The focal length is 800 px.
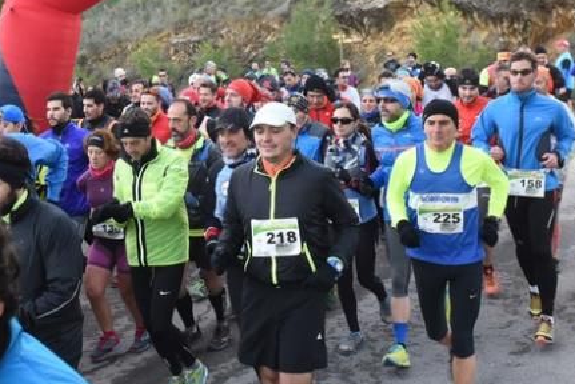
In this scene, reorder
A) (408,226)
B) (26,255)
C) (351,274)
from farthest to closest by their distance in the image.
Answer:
1. (351,274)
2. (408,226)
3. (26,255)

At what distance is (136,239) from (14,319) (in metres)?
3.13

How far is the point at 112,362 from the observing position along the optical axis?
576cm

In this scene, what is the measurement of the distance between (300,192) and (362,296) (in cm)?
329

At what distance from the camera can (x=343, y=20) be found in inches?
1053

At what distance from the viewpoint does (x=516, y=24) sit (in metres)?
23.6

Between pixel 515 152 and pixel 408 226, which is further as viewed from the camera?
pixel 515 152

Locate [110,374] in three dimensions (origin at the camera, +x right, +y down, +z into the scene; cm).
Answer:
(-122, 124, 555)

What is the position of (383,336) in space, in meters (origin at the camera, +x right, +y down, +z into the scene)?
(0.68, 1.03, 6.06)

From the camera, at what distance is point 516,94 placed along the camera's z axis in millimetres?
6078

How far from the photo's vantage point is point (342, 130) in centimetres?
607

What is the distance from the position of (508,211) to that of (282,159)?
2448 mm

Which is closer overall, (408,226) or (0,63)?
(408,226)

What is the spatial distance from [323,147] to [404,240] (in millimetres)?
1708

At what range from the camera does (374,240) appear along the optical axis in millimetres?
6274

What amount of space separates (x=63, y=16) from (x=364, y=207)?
4.53 metres

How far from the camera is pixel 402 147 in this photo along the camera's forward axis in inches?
251

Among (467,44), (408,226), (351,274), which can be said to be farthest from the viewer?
(467,44)

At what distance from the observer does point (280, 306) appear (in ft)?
12.8

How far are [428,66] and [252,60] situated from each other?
17.0 m

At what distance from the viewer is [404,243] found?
4.49m

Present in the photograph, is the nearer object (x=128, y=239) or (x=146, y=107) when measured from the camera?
(x=128, y=239)

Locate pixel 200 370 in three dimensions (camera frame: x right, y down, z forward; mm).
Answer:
(-550, 1101, 5109)
